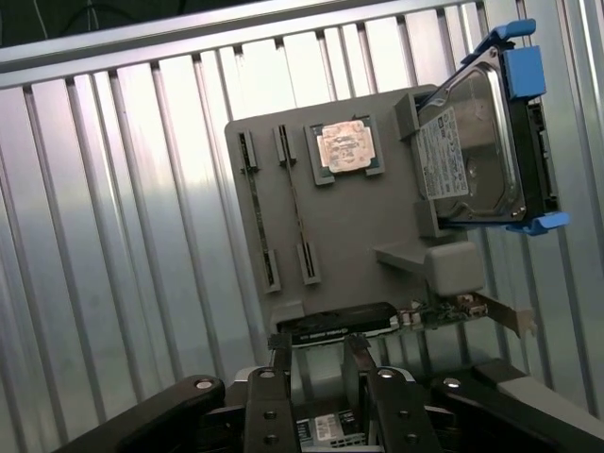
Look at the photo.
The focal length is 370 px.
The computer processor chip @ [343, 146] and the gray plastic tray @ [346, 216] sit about 0.06 m from each other.
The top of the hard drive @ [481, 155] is 0.15 m above the table.
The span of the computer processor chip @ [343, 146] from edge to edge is 0.05 m.
